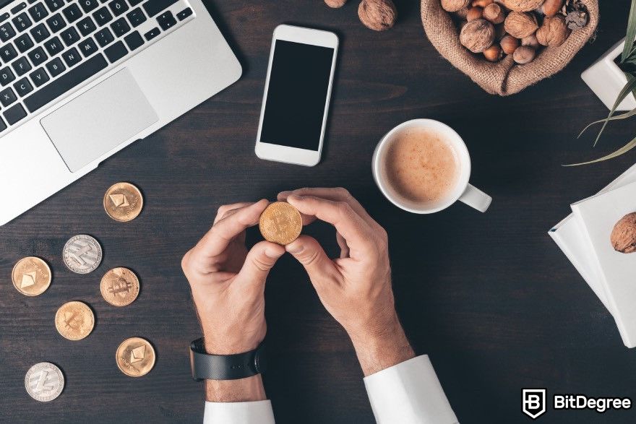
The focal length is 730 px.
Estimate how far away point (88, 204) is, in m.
0.740
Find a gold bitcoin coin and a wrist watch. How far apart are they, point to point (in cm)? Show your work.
Gold bitcoin coin: at (280, 223), depth: about 64.8 cm
Wrist watch: at (225, 363), depth: about 71.2 cm
Offset in the image plane: about 15.0 cm
Depth offset = 71.2 - 64.8 = 6.4 cm
Straight-line distance = sqrt(offset in the image plane^2 + depth offset^2) = sqrt(15.0^2 + 6.4^2) = 16.3 cm
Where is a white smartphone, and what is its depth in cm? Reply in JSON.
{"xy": [297, 94], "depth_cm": 73.2}
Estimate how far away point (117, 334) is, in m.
0.743
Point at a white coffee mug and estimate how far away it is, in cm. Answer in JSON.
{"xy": [456, 191], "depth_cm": 69.0}
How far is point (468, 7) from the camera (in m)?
0.693
